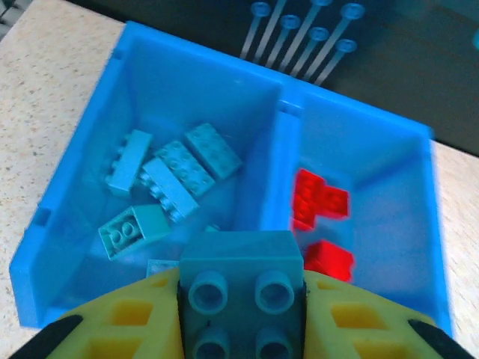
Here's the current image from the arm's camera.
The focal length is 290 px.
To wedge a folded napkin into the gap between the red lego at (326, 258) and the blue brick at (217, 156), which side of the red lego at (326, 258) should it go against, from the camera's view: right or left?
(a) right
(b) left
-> (b) left
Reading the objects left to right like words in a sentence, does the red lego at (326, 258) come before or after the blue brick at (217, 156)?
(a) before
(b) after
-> (b) after
